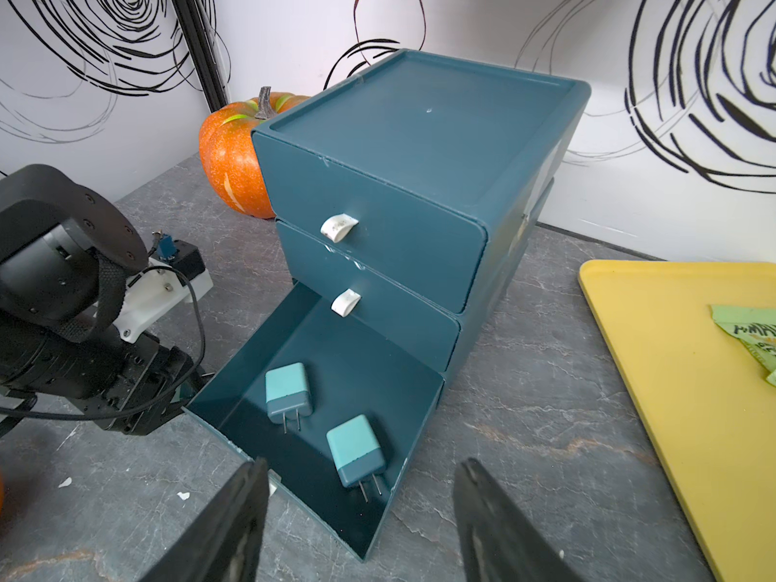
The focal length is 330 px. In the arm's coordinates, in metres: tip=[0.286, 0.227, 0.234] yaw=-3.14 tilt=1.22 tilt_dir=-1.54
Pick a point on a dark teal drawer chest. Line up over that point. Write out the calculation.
Dark teal drawer chest: pixel (410, 164)
Going straight down, the gripper lands at: (379, 565)
Error right in the picture ~ 0.029 m
Error up in the picture ~ 0.166 m
Picture right, in the arm's axes = (cos(yaw), sin(yaw)) = (cos(-3.14), sin(-3.14)) = (-1.000, -0.002)
Picture up, in the arm's axes = (-sin(yaw), cos(yaw)) = (0.002, -1.000)
Move = error right * picture right + error up * picture up = 0.029 * (-1.000, -0.002) + 0.166 * (0.002, -1.000) = (-0.029, -0.166) m
Goal = tip + move = (0.286, 0.227) + (-0.029, -0.166) = (0.257, 0.061) m
Distance to move = sqrt((-0.029)**2 + (-0.166)**2) = 0.169 m
Lined up before moving (within 0.02 m)? 0.169 >= 0.02, so no
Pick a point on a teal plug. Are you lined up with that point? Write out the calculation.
Teal plug: pixel (287, 382)
Going straight down, the gripper lands at: (379, 565)
Error right in the picture ~ -0.088 m
Error up in the picture ~ 0.130 m
Picture right, in the arm's axes = (cos(yaw), sin(yaw)) = (cos(-3.14), sin(-3.14)) = (-1.000, -0.002)
Picture up, in the arm's axes = (-sin(yaw), cos(yaw)) = (0.002, -1.000)
Move = error right * picture right + error up * picture up = -0.088 * (-1.000, -0.002) + 0.130 * (0.002, -1.000) = (0.088, -0.130) m
Goal = tip + move = (0.286, 0.227) + (0.088, -0.130) = (0.374, 0.097) m
Distance to move = sqrt(0.088**2 + (-0.130)**2) = 0.157 m
Lined up (within 0.02 m)? 0.157 >= 0.02, so no
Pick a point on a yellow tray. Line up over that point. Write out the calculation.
Yellow tray: pixel (743, 439)
Going straight down, the gripper lands at: (379, 565)
Error right in the picture ~ 0.339 m
Error up in the picture ~ 0.087 m
Picture right, in the arm's axes = (cos(yaw), sin(yaw)) = (cos(-3.14), sin(-3.14)) = (-1.000, -0.002)
Picture up, in the arm's axes = (-sin(yaw), cos(yaw)) = (0.002, -1.000)
Move = error right * picture right + error up * picture up = 0.339 * (-1.000, -0.002) + 0.087 * (0.002, -1.000) = (-0.339, -0.088) m
Goal = tip + move = (0.286, 0.227) + (-0.339, -0.088) = (-0.053, 0.139) m
Distance to move = sqrt((-0.339)**2 + (-0.088)**2) = 0.350 m
Lined up before moving (within 0.02 m)? 0.350 >= 0.02, so no
